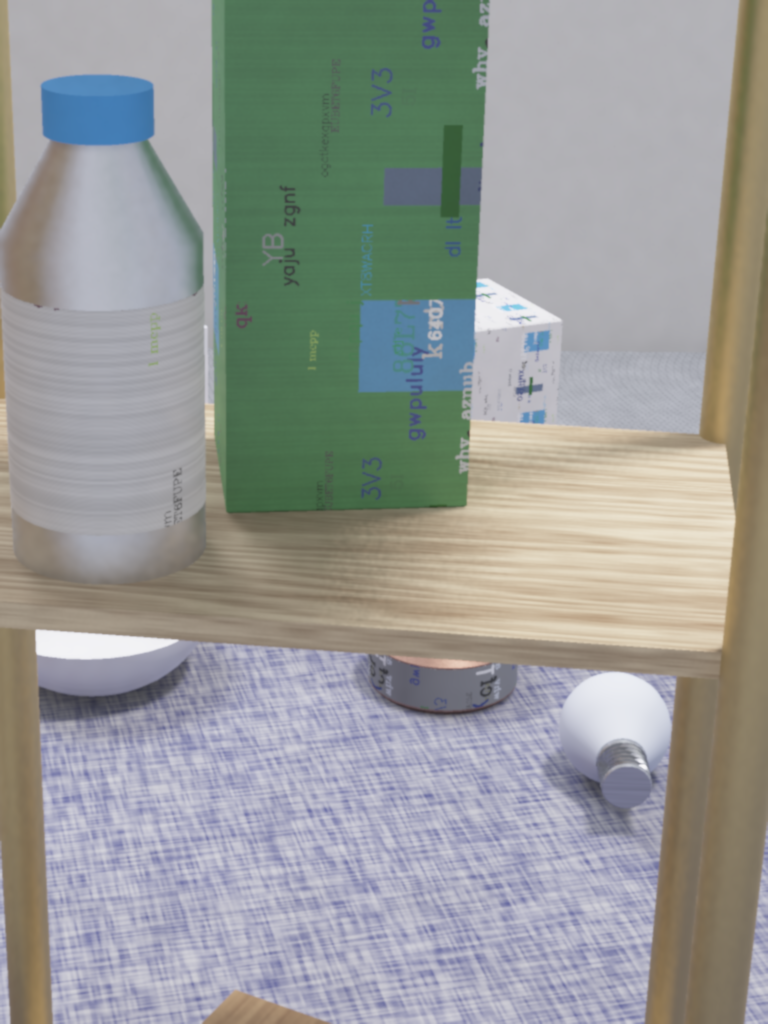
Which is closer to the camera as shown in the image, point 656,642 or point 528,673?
point 656,642

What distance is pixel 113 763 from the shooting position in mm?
1064

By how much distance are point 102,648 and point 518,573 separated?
630mm

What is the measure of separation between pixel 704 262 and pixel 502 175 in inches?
19.22

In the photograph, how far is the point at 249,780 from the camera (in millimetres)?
1052

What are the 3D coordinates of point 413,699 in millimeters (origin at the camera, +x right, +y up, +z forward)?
(16, -103, 1119)

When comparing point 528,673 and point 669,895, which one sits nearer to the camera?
point 669,895

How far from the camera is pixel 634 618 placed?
559 mm

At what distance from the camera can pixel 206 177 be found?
14.078ft

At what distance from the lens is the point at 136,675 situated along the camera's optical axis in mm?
1102

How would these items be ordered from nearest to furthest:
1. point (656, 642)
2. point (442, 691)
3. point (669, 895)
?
point (656, 642) < point (669, 895) < point (442, 691)

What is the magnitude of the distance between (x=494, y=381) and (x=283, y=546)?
24.49 inches

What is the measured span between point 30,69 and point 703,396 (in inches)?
145.71

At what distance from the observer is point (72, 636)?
3.893 ft

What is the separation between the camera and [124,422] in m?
0.55

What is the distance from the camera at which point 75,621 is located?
558 mm

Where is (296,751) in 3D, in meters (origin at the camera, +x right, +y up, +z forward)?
(-0.047, -0.128, 1.081)
